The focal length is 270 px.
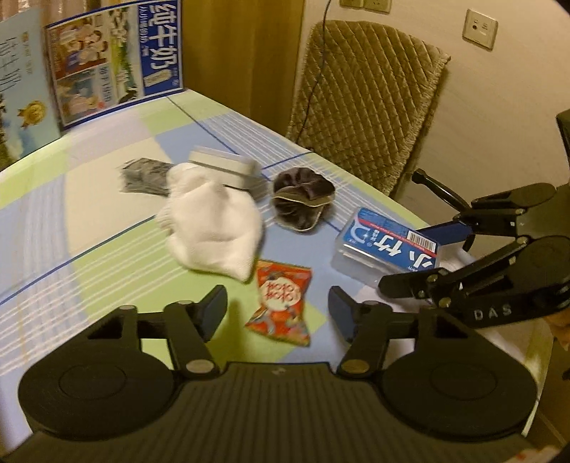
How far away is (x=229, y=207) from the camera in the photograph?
0.690ft

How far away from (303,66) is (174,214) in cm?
74.8

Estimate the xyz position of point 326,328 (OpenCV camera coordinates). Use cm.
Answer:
(3.3, 7.2, 17.3)

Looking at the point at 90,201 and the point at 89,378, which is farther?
the point at 90,201

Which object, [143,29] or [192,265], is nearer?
[192,265]

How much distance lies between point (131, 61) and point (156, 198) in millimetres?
362

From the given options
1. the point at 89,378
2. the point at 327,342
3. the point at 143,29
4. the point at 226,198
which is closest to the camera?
the point at 89,378

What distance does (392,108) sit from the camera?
0.594 meters

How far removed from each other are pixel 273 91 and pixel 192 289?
0.824 m

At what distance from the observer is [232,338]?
6.43 inches

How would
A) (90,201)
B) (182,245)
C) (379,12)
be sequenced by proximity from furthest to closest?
(379,12) > (90,201) > (182,245)

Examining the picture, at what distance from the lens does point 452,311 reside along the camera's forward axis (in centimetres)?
11.2

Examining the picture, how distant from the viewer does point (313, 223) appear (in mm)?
229

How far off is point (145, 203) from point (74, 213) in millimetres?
91

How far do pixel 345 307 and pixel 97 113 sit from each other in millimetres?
559

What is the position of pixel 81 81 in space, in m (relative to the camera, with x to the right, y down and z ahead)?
(-0.376, -0.276, 0.345)

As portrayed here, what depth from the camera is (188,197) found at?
18.7cm

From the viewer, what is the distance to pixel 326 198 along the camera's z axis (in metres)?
0.226

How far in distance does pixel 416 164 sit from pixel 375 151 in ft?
0.465

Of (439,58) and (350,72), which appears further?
(350,72)

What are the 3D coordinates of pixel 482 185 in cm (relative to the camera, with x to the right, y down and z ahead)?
(55.5, -10.9, 56.1)

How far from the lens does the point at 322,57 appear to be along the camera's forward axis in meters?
0.668

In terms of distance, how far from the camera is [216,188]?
0.205 meters
